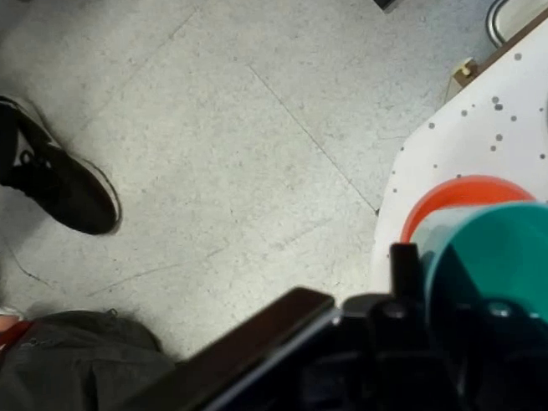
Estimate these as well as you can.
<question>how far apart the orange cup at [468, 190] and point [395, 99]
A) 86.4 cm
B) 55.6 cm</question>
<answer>B) 55.6 cm</answer>
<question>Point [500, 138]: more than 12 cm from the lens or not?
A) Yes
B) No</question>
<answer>A) Yes</answer>
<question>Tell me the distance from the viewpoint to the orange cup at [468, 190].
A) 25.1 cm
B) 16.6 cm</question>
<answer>A) 25.1 cm</answer>
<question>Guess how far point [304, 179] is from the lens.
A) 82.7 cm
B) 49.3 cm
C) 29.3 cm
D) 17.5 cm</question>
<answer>A) 82.7 cm</answer>
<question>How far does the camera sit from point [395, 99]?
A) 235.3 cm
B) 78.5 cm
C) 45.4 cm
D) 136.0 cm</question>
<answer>B) 78.5 cm</answer>
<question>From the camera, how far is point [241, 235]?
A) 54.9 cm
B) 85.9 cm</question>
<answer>B) 85.9 cm</answer>
